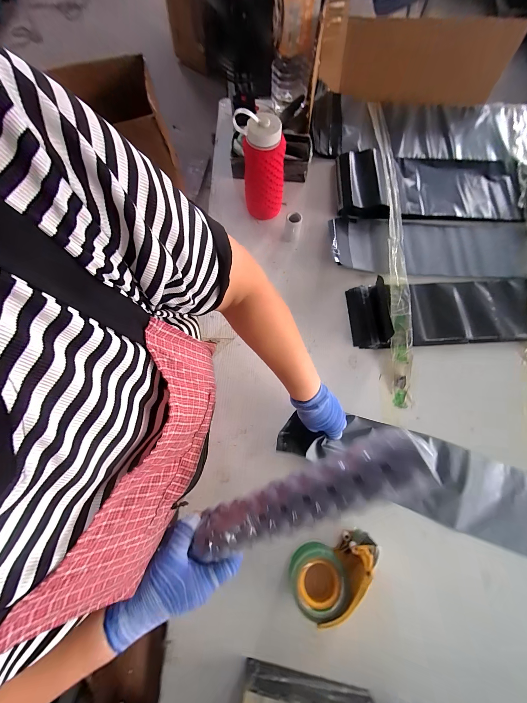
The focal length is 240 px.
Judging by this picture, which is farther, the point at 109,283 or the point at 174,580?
the point at 174,580

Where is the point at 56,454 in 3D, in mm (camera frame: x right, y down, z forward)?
(-137, 68, 161)

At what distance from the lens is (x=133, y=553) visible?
230 mm

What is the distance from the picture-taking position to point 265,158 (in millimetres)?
517

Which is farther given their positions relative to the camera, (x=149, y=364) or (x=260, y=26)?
(x=260, y=26)

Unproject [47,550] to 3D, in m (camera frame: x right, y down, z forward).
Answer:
(-0.151, 0.139, 0.170)

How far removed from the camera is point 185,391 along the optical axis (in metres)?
0.242

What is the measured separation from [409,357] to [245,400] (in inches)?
15.51

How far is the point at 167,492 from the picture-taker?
25.8cm

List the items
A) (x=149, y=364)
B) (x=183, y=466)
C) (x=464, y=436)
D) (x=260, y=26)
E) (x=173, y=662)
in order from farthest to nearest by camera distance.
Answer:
(x=260, y=26)
(x=464, y=436)
(x=173, y=662)
(x=183, y=466)
(x=149, y=364)

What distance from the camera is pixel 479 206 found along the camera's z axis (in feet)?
2.133

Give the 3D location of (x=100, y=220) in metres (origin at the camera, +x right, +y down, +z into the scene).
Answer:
(-0.108, -0.087, 0.162)

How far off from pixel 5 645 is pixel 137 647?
0.950 meters

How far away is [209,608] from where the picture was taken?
467 millimetres

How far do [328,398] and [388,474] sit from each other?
0.627 ft

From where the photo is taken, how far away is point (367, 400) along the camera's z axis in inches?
21.57

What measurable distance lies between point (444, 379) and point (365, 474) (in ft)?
1.471

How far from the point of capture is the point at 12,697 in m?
0.236

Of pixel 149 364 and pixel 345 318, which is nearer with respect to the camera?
pixel 149 364

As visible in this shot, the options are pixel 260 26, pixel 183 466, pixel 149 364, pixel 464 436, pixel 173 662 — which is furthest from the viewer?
pixel 260 26

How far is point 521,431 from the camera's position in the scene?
529mm

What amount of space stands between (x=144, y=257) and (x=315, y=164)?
29.44 inches

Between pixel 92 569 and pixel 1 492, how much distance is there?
0.113 metres
